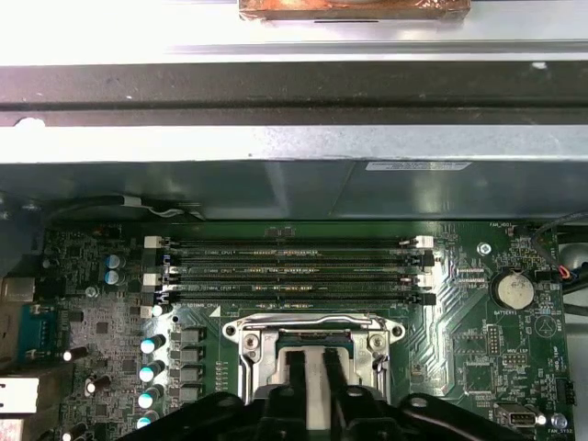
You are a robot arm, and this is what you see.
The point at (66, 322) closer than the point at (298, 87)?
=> nope
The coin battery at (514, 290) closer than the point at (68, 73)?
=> nope
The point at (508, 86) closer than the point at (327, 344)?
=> yep
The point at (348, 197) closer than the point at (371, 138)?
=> nope
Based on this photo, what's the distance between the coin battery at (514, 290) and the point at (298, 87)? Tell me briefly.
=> I get 7.6 inches.
